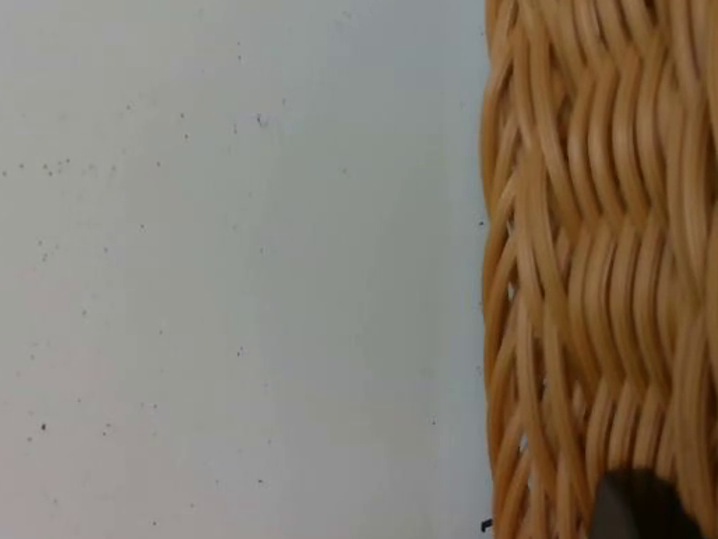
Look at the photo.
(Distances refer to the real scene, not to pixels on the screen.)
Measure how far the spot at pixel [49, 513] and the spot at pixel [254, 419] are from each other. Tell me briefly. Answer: roughly 5.7 centimetres
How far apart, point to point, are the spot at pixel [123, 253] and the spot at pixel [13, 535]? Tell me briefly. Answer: The distance is about 7.4 centimetres.
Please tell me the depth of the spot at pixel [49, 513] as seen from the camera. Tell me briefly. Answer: Roughly 21.4 centimetres.
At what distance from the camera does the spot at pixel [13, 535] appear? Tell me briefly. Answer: Roughly 20.9 centimetres from the viewpoint.
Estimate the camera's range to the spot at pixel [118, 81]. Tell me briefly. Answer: Depth: 22.6 centimetres.
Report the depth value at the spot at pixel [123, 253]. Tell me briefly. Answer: I'd say 22.6 centimetres.
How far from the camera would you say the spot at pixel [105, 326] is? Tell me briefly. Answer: Roughly 22.3 centimetres.
